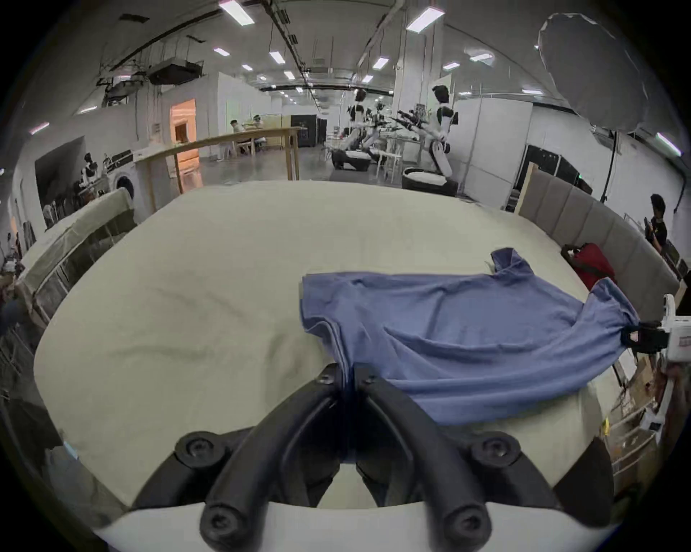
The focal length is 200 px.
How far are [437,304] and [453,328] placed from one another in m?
0.06

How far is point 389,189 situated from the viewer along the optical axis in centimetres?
90.6

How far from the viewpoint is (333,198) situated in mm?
716

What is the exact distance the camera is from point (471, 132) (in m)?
2.36

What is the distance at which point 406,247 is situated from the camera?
0.47 m

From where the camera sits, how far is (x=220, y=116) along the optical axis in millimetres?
4113

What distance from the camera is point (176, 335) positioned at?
9.07 inches

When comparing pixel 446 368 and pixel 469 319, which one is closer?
pixel 446 368

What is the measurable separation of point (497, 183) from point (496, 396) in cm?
314.6

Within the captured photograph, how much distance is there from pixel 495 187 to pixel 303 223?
3.00m

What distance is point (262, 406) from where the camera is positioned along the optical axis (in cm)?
18.3

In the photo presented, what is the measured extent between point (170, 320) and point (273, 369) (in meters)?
0.21

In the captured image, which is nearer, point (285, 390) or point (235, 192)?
point (285, 390)

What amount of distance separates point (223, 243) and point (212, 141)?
5.060 feet

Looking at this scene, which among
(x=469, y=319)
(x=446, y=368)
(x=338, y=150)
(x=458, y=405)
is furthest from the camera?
(x=338, y=150)

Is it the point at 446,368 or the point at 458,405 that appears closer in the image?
the point at 458,405

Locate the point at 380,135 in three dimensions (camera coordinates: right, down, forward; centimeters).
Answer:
(75.7, -311.0, 376.8)

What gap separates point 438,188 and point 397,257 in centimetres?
223.2

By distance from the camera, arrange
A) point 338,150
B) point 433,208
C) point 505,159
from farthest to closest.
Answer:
1. point 338,150
2. point 505,159
3. point 433,208

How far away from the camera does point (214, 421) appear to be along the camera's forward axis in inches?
6.17

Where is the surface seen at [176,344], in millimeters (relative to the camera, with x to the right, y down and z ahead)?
(-245, 98, 220)

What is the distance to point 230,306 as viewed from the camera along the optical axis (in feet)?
0.95

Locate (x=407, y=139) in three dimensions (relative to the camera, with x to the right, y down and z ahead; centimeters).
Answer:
(108.6, -241.8, 297.0)
